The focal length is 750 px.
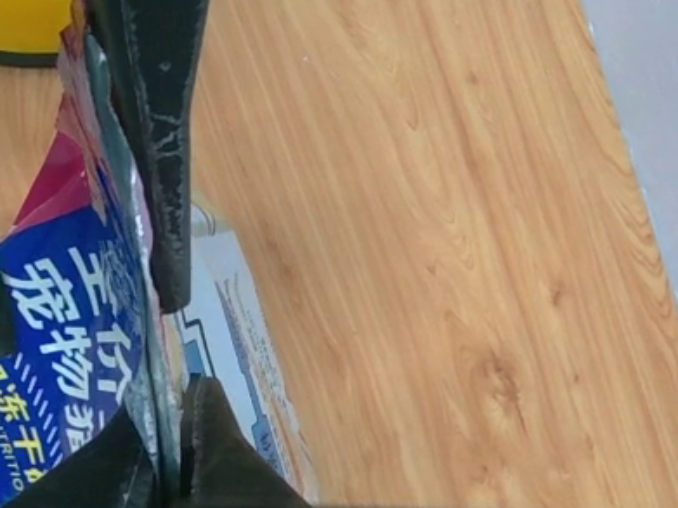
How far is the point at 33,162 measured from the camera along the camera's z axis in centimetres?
38.1

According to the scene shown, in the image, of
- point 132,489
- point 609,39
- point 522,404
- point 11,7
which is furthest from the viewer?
point 609,39

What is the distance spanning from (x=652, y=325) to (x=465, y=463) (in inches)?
6.71

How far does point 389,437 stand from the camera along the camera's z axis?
460mm

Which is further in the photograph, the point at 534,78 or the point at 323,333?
the point at 534,78

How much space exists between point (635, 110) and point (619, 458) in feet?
0.760

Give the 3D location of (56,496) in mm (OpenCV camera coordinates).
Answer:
(-32, 28, 79)

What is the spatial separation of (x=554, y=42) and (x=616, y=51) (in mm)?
40

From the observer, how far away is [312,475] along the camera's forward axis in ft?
1.424

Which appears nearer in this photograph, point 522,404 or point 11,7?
point 11,7

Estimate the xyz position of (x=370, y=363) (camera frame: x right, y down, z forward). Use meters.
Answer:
(0.017, 0.066, 0.458)

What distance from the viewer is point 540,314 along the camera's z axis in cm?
51.2

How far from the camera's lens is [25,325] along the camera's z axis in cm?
18.6

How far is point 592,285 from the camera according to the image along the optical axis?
53.2 centimetres

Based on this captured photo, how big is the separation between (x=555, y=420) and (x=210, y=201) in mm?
270

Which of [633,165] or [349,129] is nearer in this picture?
[349,129]

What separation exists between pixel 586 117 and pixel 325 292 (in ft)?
0.731

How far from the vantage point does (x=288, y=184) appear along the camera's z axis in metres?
0.443

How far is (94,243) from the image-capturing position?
0.172 meters

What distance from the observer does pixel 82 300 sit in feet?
0.585

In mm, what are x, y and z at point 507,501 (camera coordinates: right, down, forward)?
(105, 159, 492)

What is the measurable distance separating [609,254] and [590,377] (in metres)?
0.083

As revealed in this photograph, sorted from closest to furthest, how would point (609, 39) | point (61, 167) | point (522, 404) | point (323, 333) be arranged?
point (61, 167)
point (323, 333)
point (522, 404)
point (609, 39)
